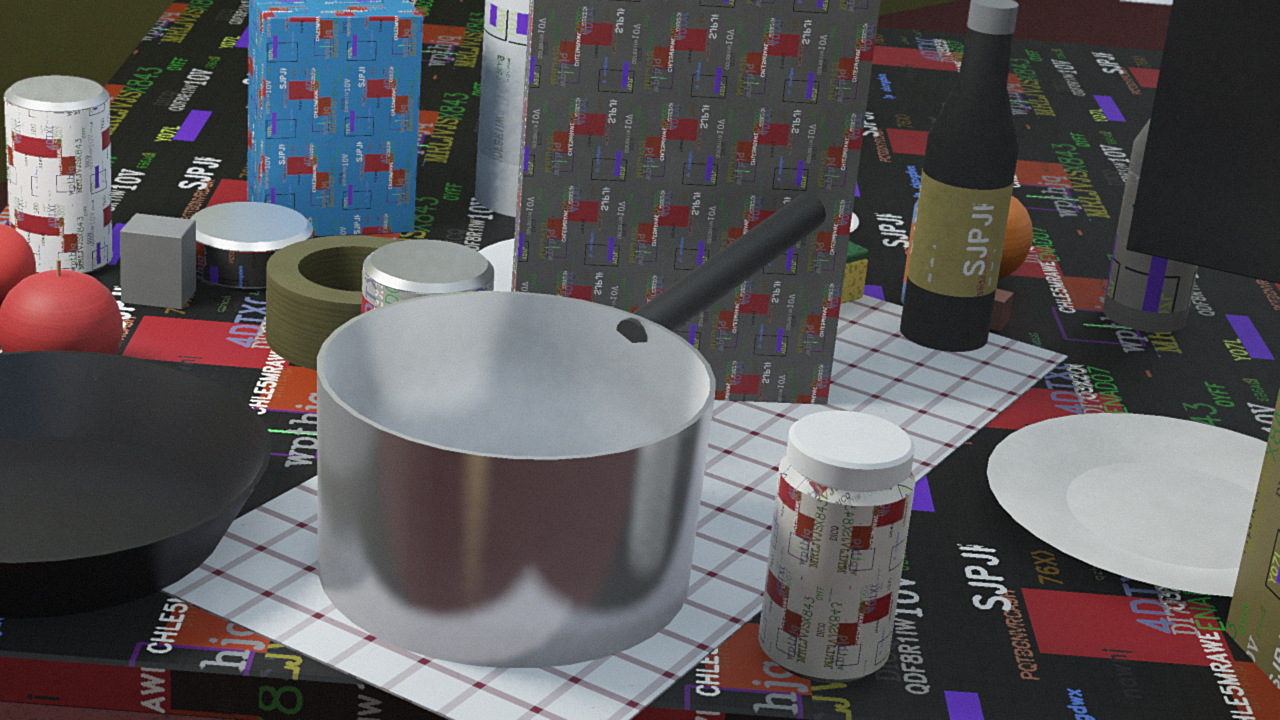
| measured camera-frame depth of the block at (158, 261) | 54.7 inches. |
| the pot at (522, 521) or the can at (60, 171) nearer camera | The pot. |
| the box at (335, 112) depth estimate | 59.2 inches. |
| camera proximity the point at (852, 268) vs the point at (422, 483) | The point at (422, 483). |
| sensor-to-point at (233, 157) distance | 65.9 inches. |
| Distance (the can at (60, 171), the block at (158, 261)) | 3.5 inches. |
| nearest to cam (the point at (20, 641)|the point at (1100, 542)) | The point at (20, 641). |
